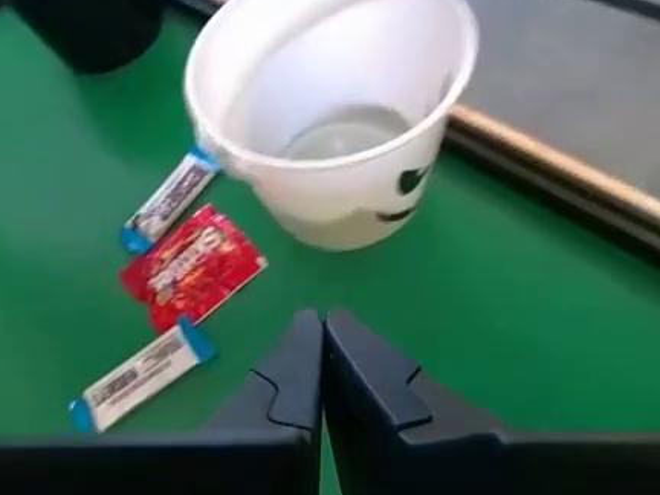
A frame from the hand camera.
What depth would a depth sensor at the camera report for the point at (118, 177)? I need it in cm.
37.8cm.
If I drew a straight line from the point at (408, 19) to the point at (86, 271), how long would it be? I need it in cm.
27.1cm.
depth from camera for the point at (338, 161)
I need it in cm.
22.3cm.
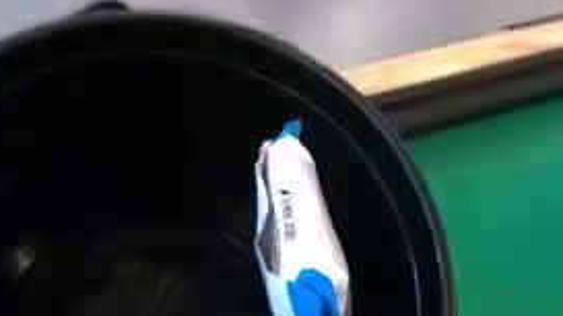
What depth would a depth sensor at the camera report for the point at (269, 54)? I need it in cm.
19.4cm.
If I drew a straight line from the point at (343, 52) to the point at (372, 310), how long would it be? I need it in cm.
129.9cm.
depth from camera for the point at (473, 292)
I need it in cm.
29.4cm.
